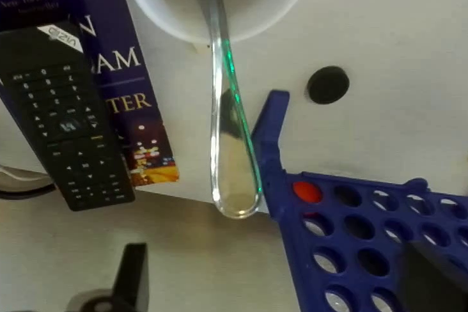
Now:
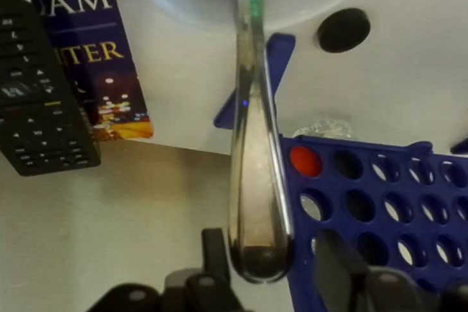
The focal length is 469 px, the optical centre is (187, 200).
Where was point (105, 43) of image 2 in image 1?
[137, 94]
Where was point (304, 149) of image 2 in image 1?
[306, 184]
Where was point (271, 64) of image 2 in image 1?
[272, 114]
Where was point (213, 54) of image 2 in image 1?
hidden
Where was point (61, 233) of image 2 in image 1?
[103, 273]
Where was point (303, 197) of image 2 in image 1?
[306, 220]
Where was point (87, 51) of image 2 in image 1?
[124, 101]
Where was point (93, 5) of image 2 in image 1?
[127, 63]
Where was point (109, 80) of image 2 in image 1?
[141, 127]
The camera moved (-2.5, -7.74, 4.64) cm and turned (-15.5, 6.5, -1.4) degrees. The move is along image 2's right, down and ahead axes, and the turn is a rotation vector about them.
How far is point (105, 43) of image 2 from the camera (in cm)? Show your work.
Match in image 1: (137, 94)
Lens distortion: small
Corrected for the turn = (137, 94) rotated by (15.5, -6.5, 1.4) degrees = (78, -58)
Disparity in y = -58 - 43 = -101 px
Pixels from centre = -58 - 200 = -258 px
Depth = (focal length · move down - pixels from centre · move ahead) / disparity = (469 · (-7.74) - (-258) · 4.64) / (-101) = (-3630.06 - (-1197.12)) / (-101) = -2432.94 / (-101) = 24.1 cm
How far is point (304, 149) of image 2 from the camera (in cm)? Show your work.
Match in image 1: (306, 184)
Lens distortion: small
Corrected for the turn = (306, 184) rotated by (15.5, -6.5, 1.4) degrees = (256, 57)
Disparity in y = 57 - 149 = -92 px
Pixels from centre = 57 - 200 = -143 px
Depth = (focal length · move down - pixels from centre · move ahead) / disparity = (469 · (-7.74) - (-143) · 4.64) / (-92) = (-3630.06 - (-663.52)) / (-92) = -2966.54 / (-92) = 32.2 cm
